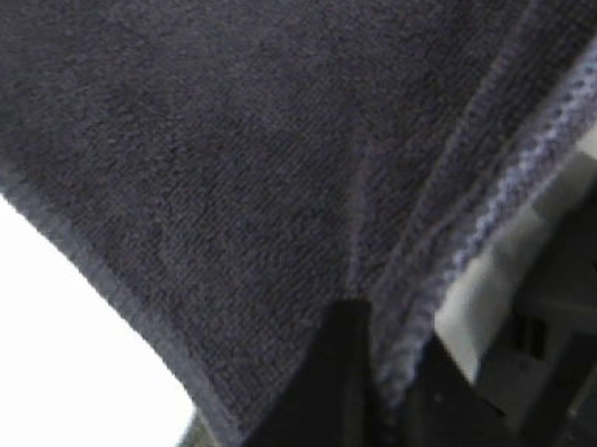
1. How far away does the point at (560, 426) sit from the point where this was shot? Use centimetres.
41.2
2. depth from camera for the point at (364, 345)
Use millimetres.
102
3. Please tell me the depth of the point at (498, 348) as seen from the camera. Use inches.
21.5
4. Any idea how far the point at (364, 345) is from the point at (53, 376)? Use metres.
0.207
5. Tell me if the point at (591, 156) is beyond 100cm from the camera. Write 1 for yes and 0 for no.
0
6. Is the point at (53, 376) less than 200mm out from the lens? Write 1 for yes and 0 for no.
0
